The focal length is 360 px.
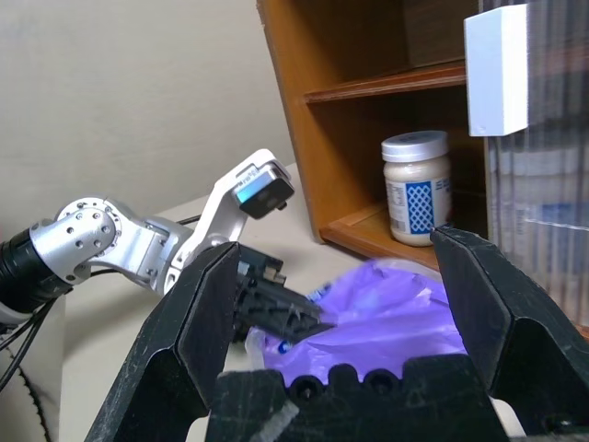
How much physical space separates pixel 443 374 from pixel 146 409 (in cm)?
5.1

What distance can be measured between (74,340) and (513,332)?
14.32 inches

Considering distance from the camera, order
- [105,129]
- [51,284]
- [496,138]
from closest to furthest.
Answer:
[496,138], [51,284], [105,129]

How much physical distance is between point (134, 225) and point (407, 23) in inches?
14.38

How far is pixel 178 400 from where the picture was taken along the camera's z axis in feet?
0.234

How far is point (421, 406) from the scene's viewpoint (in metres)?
0.056

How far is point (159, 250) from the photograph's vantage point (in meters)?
0.262

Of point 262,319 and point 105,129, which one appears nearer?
point 262,319

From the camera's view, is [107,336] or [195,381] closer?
[195,381]

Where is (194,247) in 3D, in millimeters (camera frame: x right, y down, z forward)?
(-66, 18, 244)

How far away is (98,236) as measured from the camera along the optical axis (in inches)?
10.24

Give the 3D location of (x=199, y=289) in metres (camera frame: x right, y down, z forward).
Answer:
(-0.021, 0.015, 0.080)

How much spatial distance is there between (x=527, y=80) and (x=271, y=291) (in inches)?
6.72

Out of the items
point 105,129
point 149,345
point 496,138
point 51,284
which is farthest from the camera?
point 105,129

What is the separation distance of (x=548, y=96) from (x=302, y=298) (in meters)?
0.163

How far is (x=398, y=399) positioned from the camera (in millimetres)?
58

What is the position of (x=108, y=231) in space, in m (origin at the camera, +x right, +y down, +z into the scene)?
(-0.136, 0.008, 0.263)

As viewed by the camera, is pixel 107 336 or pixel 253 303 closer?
pixel 253 303

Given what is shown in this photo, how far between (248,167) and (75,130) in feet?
2.639

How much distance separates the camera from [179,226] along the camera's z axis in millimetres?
278

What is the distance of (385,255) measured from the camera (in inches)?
12.04

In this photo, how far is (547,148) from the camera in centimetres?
18.1

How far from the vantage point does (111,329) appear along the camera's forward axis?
0.325 metres
